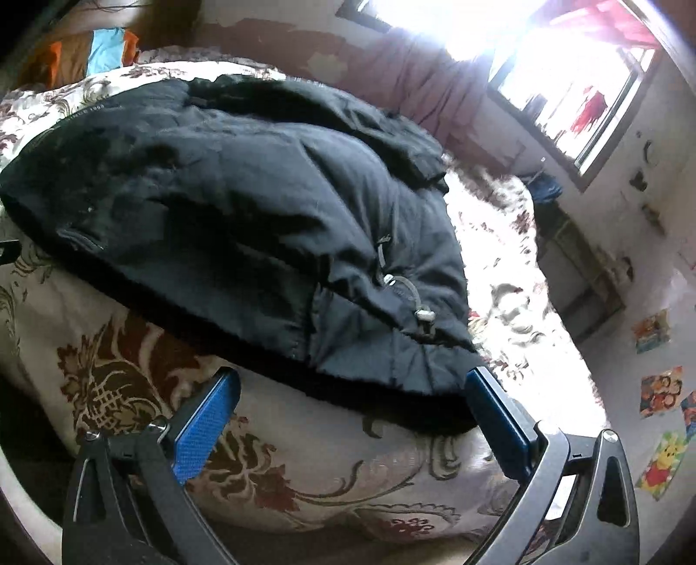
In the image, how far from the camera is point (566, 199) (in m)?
1.23

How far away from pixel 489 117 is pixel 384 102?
56.5 centimetres

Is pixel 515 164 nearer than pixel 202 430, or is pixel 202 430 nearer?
pixel 202 430

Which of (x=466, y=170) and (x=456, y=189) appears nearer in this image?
(x=456, y=189)

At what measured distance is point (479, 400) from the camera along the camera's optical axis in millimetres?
94

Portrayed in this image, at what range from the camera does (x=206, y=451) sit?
0.232 feet

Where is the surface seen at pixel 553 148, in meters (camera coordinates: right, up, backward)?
(1.178, 0.831, -1.062)

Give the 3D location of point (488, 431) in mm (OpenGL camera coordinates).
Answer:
(52, -55, -83)

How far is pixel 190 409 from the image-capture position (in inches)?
2.78

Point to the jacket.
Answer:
(244, 208)

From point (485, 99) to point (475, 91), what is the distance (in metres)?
0.08

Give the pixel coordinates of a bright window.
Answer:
[565, 78]

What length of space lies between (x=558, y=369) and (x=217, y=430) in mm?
501

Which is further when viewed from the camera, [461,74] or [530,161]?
[530,161]

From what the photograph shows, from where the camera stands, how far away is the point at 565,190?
1.20m

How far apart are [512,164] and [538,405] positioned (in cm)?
141.4

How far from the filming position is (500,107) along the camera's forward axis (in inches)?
39.38

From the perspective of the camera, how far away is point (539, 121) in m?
1.03

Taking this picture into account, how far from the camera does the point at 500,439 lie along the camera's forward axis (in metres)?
0.07
